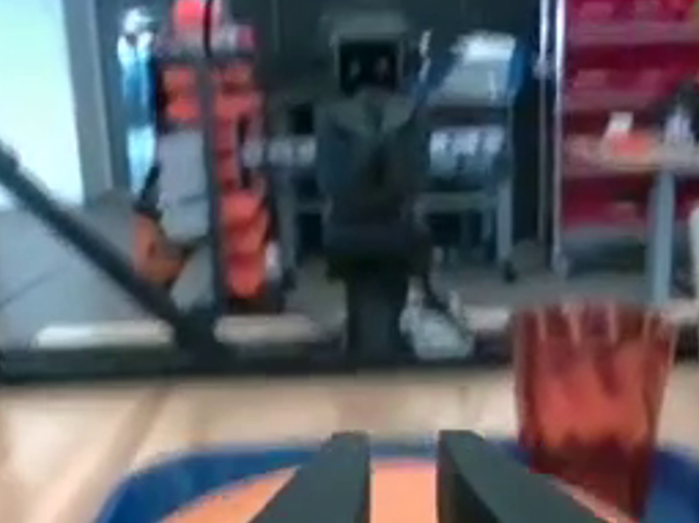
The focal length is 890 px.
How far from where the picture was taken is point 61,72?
4832 mm

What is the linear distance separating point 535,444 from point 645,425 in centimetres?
5.8

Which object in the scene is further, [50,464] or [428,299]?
[428,299]

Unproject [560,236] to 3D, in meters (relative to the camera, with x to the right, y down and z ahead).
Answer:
(0.947, -0.106, 4.062)

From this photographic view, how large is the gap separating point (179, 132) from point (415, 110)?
3182mm

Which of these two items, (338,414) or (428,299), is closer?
(338,414)

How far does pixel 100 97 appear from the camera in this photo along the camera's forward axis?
4861 millimetres

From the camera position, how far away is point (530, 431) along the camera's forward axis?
48.4cm

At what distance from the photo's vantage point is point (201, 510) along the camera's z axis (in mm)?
427

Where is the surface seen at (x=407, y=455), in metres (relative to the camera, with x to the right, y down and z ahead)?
(0.035, 0.121, 0.548)

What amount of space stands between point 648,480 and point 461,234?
144.70 inches

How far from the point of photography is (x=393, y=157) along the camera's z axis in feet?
1.88

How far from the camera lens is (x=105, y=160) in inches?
193.12

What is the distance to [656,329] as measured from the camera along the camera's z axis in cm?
48.4

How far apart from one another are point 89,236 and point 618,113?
353.2 centimetres

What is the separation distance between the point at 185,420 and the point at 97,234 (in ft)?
0.59

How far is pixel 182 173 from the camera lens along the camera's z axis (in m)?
3.67

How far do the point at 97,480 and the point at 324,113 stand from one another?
0.28 meters

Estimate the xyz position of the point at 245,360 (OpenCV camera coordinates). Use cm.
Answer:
(-8.9, 8.5, 75.0)

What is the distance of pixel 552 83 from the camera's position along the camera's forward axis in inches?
155.93
